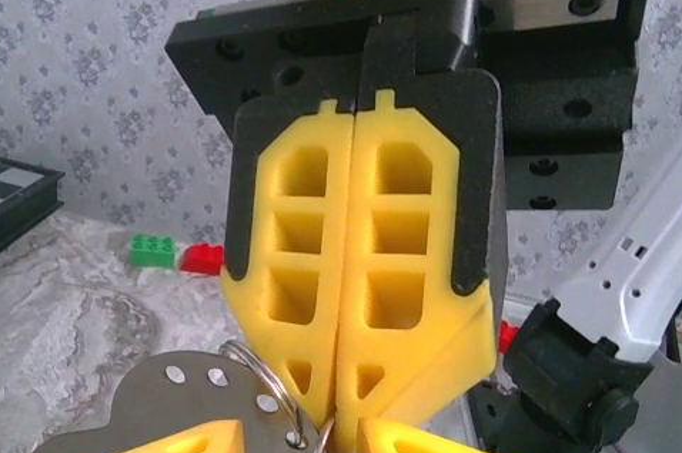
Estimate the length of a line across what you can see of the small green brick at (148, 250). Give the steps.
Actual size ≈ 4.9 cm
Opposite edges: (130, 249), (176, 252)
Size in the image = √((176 − 130)² + (252 − 249)²) = 46 px
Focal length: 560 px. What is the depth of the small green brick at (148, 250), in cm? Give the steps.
Depth = focal length × actual size ÷ size in the image = 560 × 4.9 ÷ 46 = 59.7 cm
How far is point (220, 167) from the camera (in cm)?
72.2
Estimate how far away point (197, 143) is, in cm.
71.2
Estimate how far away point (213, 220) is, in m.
0.755
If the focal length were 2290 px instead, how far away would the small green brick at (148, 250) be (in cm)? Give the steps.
Depth = focal length × actual size ÷ size in the image = 2290 × 4.9 ÷ 46 = 243.9 cm
